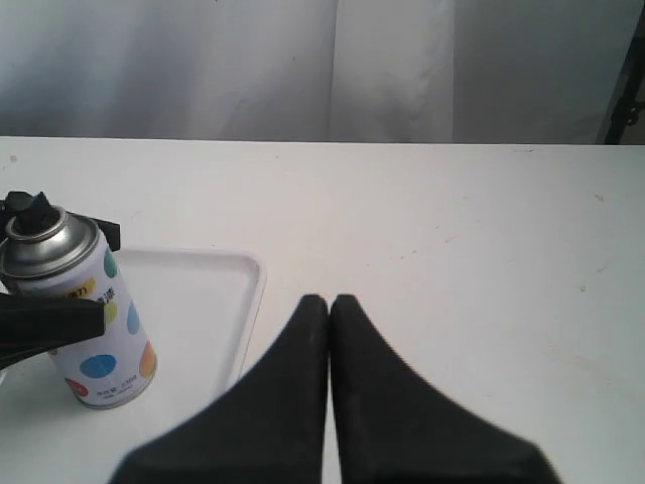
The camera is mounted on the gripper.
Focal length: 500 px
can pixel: [113, 349]
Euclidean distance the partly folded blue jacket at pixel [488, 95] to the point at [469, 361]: not in view
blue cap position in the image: blue cap not visible
